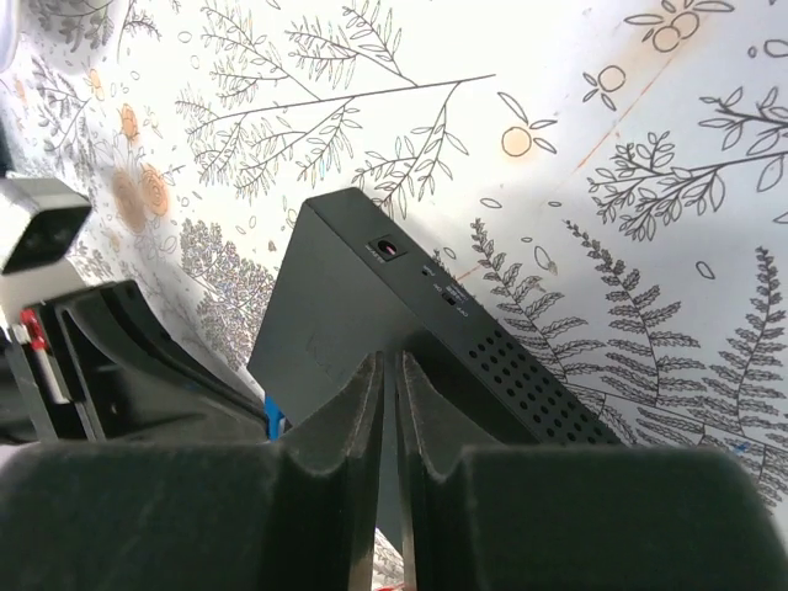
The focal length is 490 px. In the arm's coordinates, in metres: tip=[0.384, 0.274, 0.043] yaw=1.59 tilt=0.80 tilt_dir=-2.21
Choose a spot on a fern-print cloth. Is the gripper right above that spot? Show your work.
Fern-print cloth: at (584, 154)
Going straight down, the gripper lands at: (444, 328)
Offset right in the picture ≈ 0.040 m
Offset up in the picture ≈ 0.063 m
Picture right, in the arm's axes = (cos(yaw), sin(yaw)) = (cos(1.59), sin(1.59)) = (-0.019, 1.000)
Picture up, in the arm's axes = (-sin(yaw), cos(yaw)) = (-1.000, -0.019)
Move = offset right × picture right + offset up × picture up = 0.040 × (-0.019, 1.000) + 0.063 × (-1.000, -0.019) = (-0.064, 0.039) m
New position = tip + move = (0.384, 0.274) + (-0.064, 0.039) = (0.320, 0.313) m
Distance to move = √((-0.064)² + 0.039²) = 0.075 m
Lined up (within 0.02 m)? 0.075 ≥ 0.02, so no
